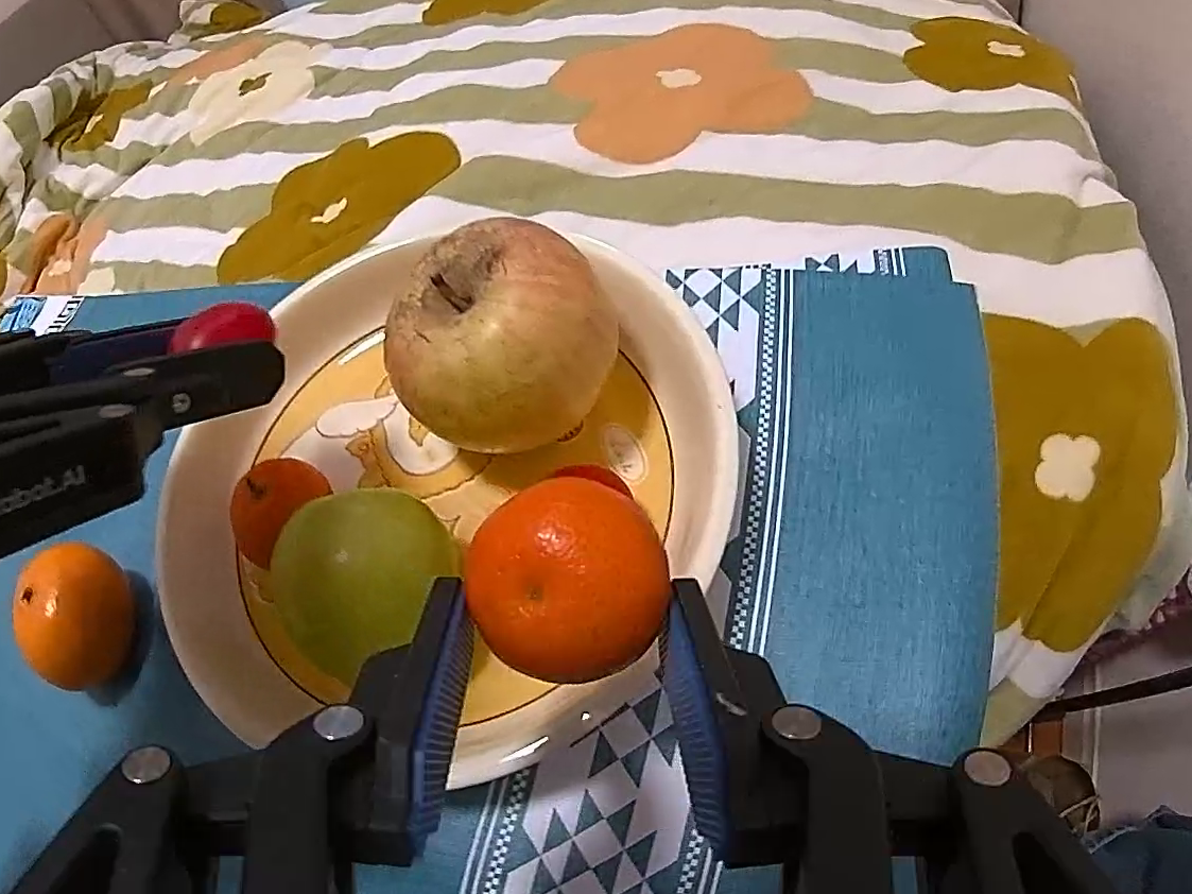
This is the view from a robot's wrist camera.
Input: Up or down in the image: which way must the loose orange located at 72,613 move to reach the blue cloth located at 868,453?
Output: up
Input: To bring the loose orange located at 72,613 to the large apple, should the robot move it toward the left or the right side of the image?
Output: right
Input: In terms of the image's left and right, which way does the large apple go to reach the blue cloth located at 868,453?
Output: right
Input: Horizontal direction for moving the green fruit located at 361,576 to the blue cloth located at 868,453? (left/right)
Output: right
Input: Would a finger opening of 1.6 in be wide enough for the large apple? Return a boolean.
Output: false
